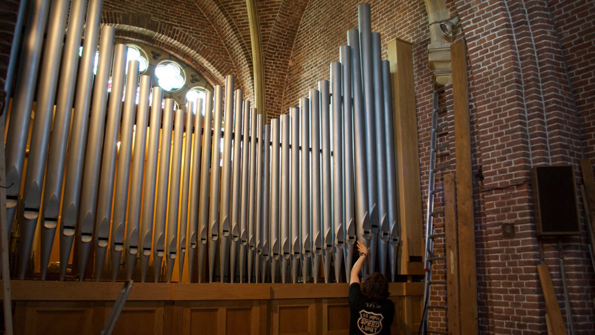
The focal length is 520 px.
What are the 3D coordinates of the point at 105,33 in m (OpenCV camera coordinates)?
(-2.42, -1.69, 6.57)

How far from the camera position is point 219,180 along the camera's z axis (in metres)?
7.04

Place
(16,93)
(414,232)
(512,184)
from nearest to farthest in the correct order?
(16,93) → (512,184) → (414,232)

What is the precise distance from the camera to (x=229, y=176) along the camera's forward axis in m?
7.21

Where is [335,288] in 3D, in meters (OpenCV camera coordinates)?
(0.54, 1.70, 7.35)

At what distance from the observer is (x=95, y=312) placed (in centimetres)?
569

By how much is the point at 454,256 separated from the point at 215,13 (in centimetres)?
837

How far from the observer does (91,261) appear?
628cm

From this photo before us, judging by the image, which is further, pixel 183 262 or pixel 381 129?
pixel 381 129

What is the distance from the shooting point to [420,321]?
25.8ft

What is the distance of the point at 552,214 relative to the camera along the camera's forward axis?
20.4 feet

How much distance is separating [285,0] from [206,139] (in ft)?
20.3

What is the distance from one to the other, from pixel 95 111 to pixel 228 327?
308 centimetres

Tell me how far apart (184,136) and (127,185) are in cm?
121

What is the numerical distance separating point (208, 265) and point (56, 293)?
6.27ft

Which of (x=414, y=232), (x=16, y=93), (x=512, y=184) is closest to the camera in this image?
(x=16, y=93)

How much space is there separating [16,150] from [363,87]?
5093 mm

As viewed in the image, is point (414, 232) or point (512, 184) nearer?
point (512, 184)

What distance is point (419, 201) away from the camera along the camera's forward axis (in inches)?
320

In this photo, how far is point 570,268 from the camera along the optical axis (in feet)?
20.3

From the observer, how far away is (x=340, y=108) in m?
8.20

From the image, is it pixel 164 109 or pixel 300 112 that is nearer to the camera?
pixel 164 109

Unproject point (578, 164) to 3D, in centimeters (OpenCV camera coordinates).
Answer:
(357, -4, 661)
